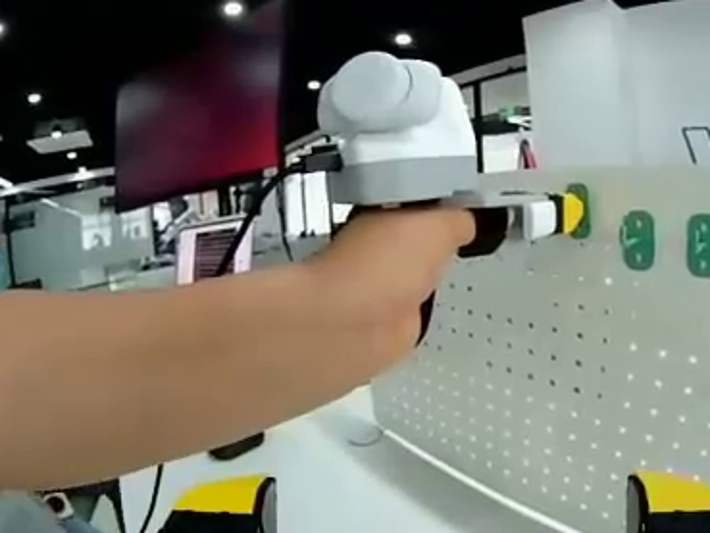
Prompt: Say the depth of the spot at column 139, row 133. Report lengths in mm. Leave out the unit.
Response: 894

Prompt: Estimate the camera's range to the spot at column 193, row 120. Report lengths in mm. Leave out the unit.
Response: 788

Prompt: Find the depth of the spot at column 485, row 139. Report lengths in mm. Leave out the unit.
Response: 3772

